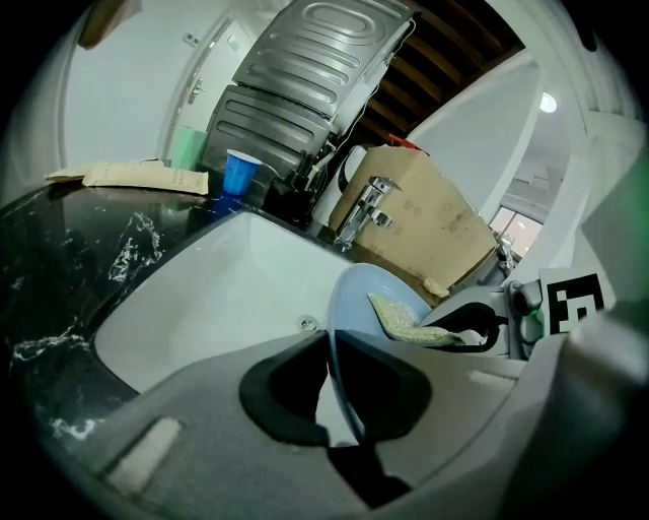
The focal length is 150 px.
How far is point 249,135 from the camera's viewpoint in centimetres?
46.7

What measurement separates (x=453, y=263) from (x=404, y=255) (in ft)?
0.719

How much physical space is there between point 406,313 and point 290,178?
29.5 cm

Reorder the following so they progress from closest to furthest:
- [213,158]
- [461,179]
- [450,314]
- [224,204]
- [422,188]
1. [450,314]
2. [224,204]
3. [422,188]
4. [213,158]
5. [461,179]

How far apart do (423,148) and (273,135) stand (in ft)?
5.145

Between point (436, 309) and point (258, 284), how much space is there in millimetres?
302

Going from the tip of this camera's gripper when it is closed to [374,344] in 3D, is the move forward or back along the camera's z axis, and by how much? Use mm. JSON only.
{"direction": "back", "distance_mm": 35}

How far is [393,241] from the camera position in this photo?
1.415 ft

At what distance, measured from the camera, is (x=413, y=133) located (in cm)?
140.3

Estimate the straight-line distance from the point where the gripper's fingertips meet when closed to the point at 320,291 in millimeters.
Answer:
259

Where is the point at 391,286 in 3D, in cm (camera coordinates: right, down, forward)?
(7.7, 3.7, 17.1)

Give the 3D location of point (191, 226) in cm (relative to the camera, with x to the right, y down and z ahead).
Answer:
(-16.4, -3.4, 14.7)

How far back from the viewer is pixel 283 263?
331 millimetres

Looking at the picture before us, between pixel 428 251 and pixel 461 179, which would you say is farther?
pixel 461 179

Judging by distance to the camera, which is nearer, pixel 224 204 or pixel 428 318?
pixel 428 318

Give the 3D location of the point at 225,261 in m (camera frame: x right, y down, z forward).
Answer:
(-0.172, 0.010, 0.232)

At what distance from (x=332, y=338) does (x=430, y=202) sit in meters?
0.428

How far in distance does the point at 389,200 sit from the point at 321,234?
200mm

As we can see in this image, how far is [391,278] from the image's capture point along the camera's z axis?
0.559ft

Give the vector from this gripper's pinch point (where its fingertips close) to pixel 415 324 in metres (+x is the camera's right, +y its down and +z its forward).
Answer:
(0.096, 0.028, 0.047)

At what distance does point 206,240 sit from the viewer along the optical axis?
17.0 centimetres

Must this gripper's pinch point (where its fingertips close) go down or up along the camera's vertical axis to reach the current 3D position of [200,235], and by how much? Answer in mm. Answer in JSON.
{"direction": "up", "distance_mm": 78}

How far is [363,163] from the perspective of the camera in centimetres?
63.5

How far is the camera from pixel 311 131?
1.556 ft

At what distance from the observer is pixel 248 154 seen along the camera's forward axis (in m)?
0.507

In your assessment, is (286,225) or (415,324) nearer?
(415,324)

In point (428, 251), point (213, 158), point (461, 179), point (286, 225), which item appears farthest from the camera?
point (461, 179)
